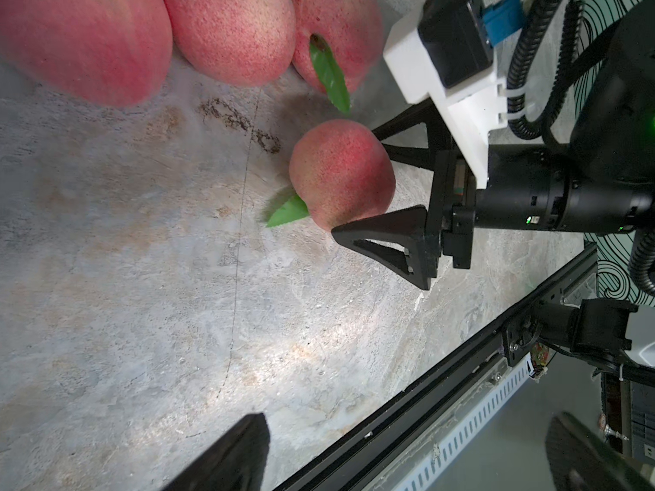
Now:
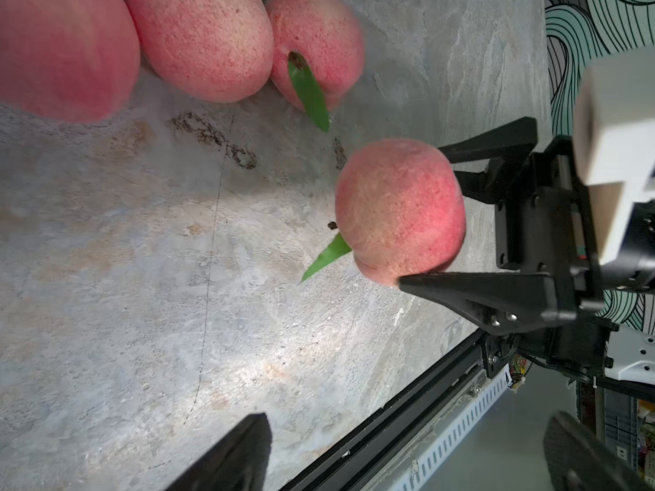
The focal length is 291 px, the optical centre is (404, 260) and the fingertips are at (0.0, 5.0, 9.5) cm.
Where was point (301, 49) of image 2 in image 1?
[321, 30]
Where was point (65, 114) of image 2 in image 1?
[108, 97]
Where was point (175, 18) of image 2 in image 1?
[204, 1]
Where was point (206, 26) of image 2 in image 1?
[233, 8]
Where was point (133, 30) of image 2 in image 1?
[166, 15]
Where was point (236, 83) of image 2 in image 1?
[261, 65]
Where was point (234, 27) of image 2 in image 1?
[259, 8]
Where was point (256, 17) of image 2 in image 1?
out of view
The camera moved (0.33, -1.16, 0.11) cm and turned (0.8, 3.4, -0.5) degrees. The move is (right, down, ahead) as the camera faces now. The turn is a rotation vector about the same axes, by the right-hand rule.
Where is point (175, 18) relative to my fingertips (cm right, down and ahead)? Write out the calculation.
In image 1: (204, 1)
Lens distortion: small, but non-square pixels can throw off triangulation
Depth ≈ 15.0 cm
Right of the camera ≈ -11.8 cm
Down from the camera ≈ -11.8 cm
From the fingertips = (right, down, depth) − fingertips = (-11.8, -11.8, 15.0) − (0.0, 5.0, 9.5) = (-11.8, -16.8, 5.5) cm
Between the fingers? no
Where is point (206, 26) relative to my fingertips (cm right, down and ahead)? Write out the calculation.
In image 1: (233, 8)
Lens distortion: small, but non-square pixels can throw off triangulation
Depth ≈ 15.7 cm
Right of the camera ≈ -10.7 cm
Down from the camera ≈ -11.9 cm
From the fingertips = (right, down, depth) − fingertips = (-10.7, -11.9, 15.7) − (0.0, 5.0, 9.5) = (-10.7, -16.9, 6.2) cm
Between the fingers? no
